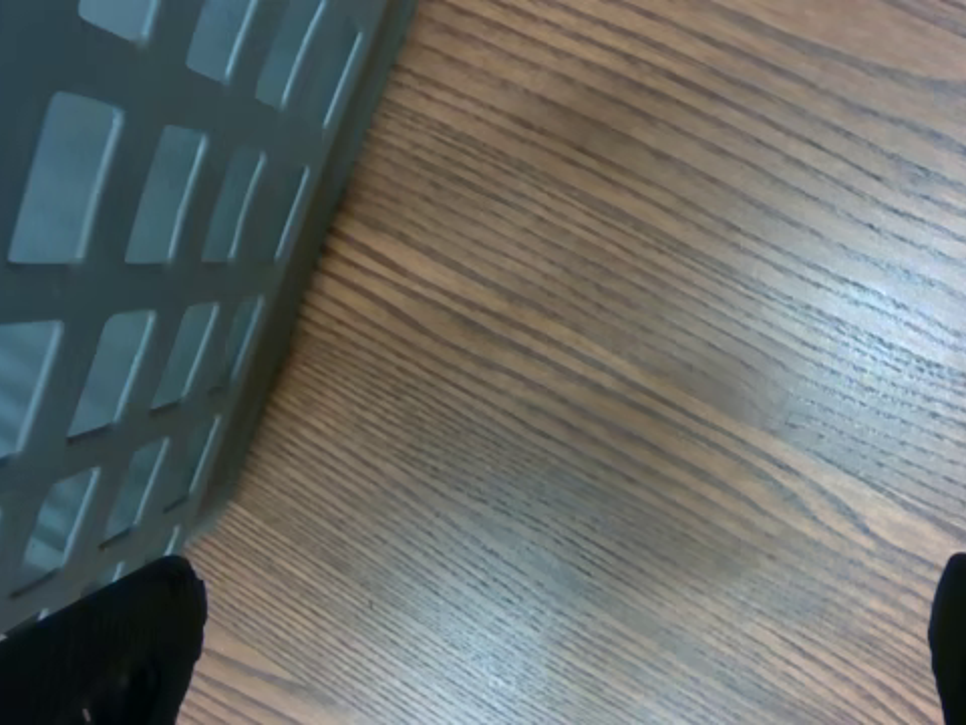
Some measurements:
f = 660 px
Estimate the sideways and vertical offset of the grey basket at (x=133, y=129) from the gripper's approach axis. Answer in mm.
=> The gripper should go 78 mm to the left and 58 mm up.
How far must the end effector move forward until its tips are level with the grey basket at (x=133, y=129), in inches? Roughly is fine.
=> Roughly 2 in ahead of the tips.
